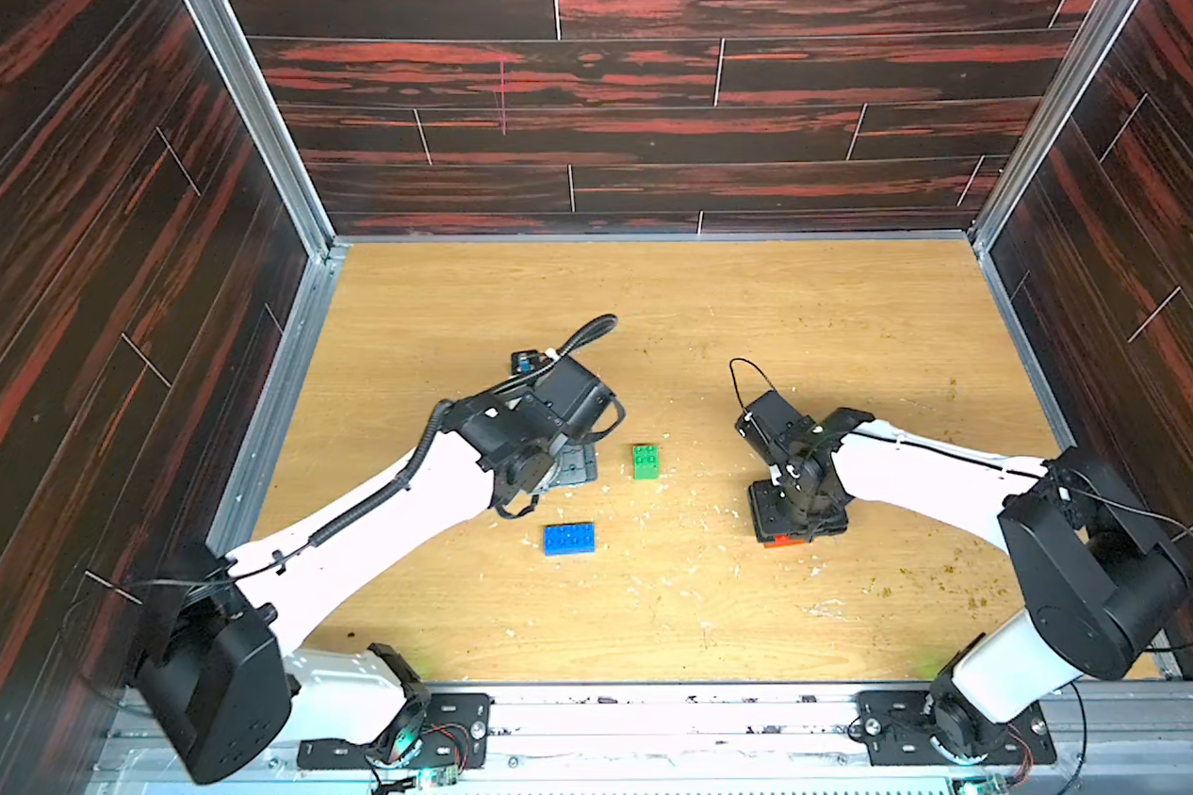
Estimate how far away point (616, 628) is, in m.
0.825
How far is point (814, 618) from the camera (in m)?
0.834
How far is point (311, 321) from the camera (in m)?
1.147
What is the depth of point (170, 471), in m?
0.860
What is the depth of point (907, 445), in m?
0.594
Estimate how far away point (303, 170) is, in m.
1.144
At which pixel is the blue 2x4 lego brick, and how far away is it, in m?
(574, 539), 0.869 m
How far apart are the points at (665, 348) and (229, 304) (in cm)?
63.7
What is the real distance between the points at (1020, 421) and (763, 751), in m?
0.584
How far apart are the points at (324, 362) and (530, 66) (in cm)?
55.1
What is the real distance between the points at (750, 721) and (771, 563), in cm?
17.7
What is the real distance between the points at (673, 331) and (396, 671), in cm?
62.3
